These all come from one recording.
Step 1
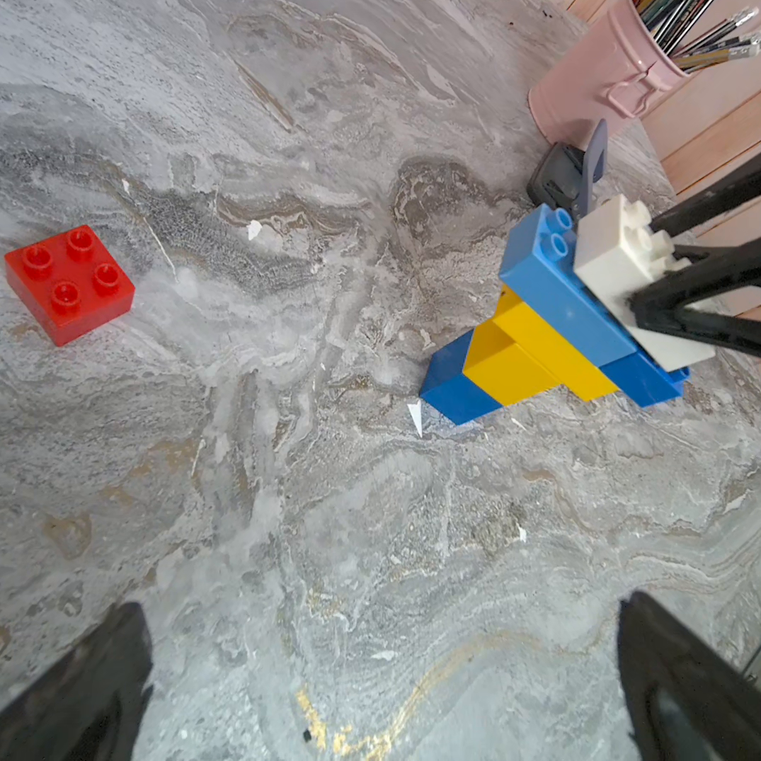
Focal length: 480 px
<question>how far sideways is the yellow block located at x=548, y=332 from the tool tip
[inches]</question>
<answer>Right: 2.7 in.</answer>
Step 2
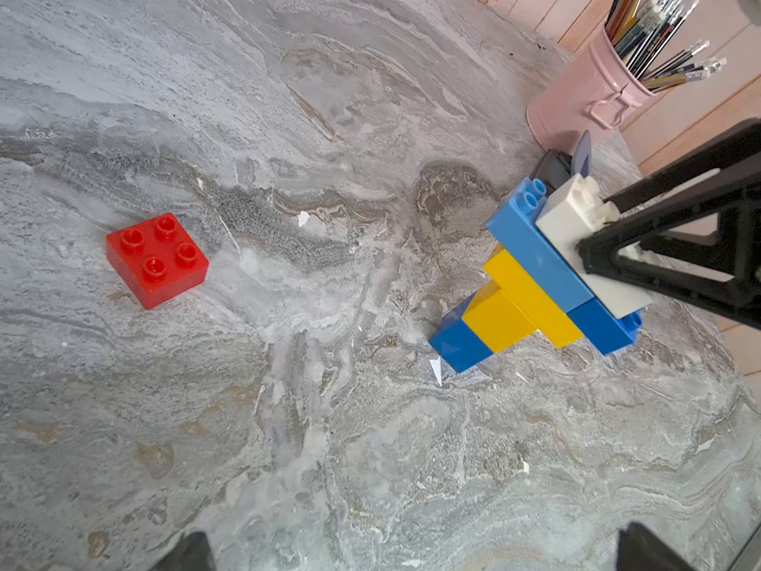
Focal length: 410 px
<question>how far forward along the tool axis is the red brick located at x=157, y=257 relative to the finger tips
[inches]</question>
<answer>Approx. 4.6 in.</answer>
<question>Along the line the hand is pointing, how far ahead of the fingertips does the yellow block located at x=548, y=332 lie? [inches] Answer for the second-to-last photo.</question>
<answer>Approx. 4.7 in.</answer>
